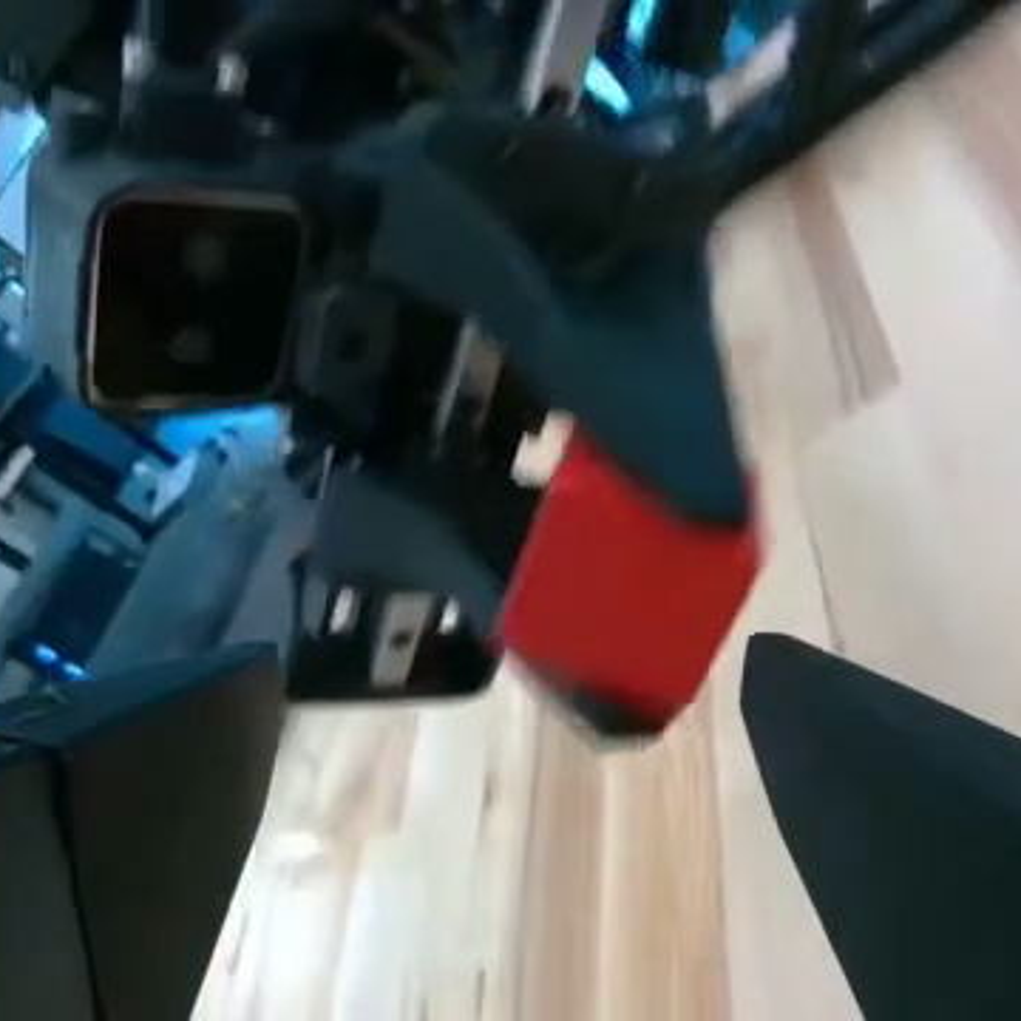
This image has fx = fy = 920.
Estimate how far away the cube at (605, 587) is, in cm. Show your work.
True size ≈ 3.1 cm
Edges: (526, 546), (719, 647)
Size in pixels = √((719 − 526)² + (647 − 546)²) = 218 px
Distance from the camera = focal length × true size ÷ size in pixels = 920 × 3.1 ÷ 218 = 13.1 cm
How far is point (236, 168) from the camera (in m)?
0.199
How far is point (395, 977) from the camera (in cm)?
34.1
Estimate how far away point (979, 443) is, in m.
0.294
